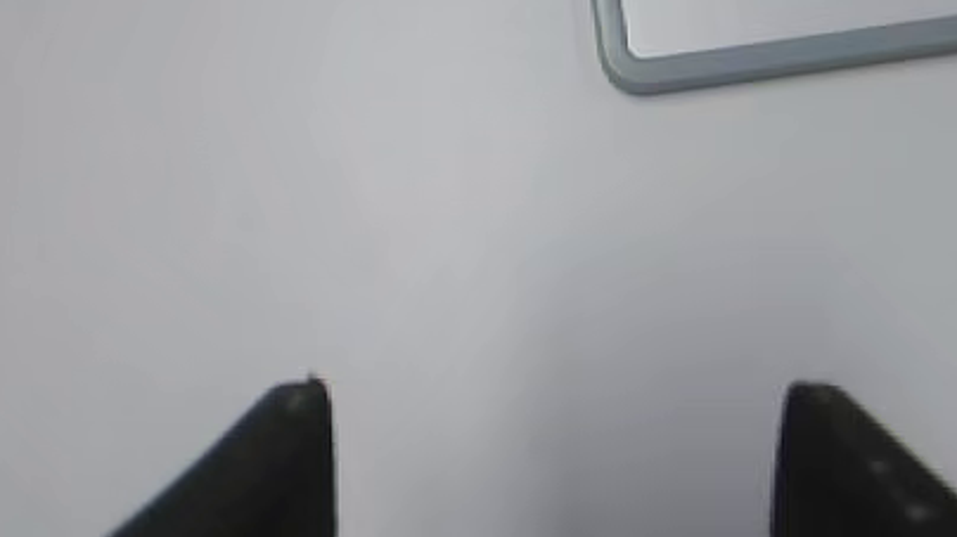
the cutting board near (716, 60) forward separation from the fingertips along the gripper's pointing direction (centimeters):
20
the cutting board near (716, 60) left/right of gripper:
right
